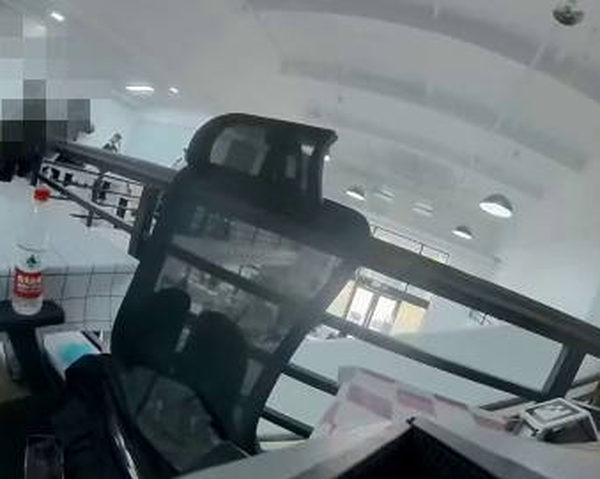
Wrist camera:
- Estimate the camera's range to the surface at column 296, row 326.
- The camera is 46.1 cm from the surface at column 296, row 326.
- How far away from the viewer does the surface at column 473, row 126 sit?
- About 366.5 cm from the camera.
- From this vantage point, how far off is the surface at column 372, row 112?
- Roughly 471.1 cm.
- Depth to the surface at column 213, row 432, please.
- 44.0 cm.
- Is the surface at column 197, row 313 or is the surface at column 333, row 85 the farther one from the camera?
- The more distant is the surface at column 333, row 85.
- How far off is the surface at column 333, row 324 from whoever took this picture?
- About 69.0 cm from the camera.
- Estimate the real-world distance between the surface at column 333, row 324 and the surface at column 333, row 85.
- Best guess: 492.2 cm.
